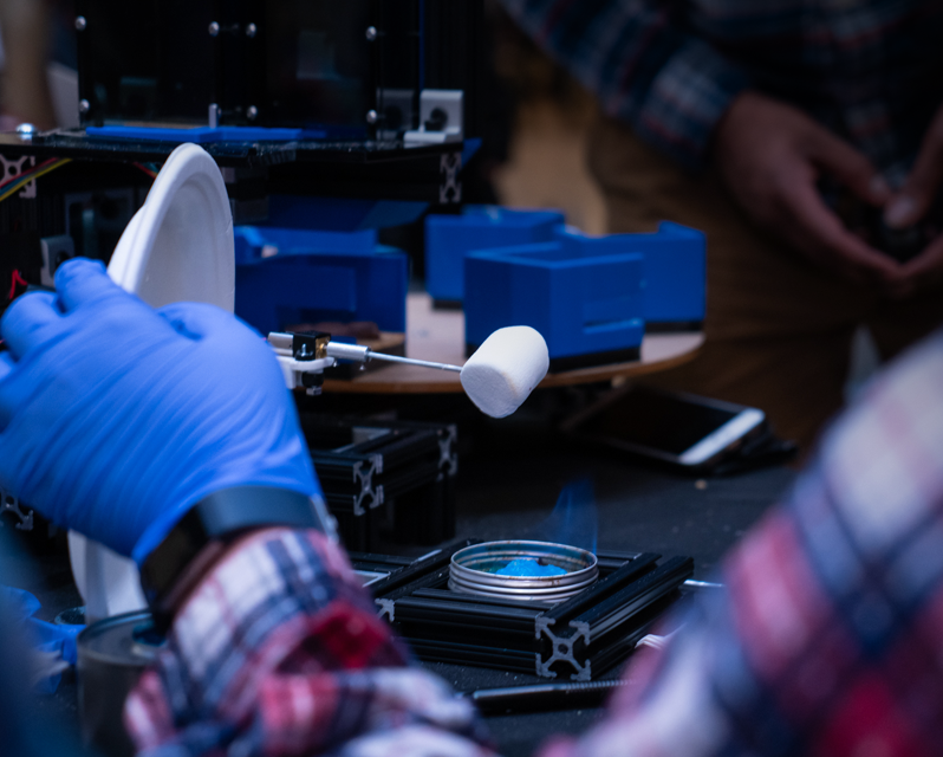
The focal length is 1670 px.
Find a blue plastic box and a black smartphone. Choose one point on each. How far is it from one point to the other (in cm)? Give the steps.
Blue plastic box: pixel (559, 297), depth ~ 85.5 cm
Black smartphone: pixel (669, 426), depth ~ 94.0 cm
Offset in the image plane ~ 9.5 cm
Depth offset = 94.0 - 85.5 = 8.5 cm
Straight-line distance = sqrt(offset in the image plane**2 + depth offset**2) = sqrt(9.5**2 + 8.5**2) = 12.7 cm
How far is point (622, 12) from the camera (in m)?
1.196
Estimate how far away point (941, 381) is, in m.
0.394
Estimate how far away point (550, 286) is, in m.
0.845
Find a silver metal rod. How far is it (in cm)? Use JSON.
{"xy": [413, 361], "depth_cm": 60.6}
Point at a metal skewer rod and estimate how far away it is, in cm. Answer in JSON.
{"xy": [371, 355], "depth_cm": 61.1}
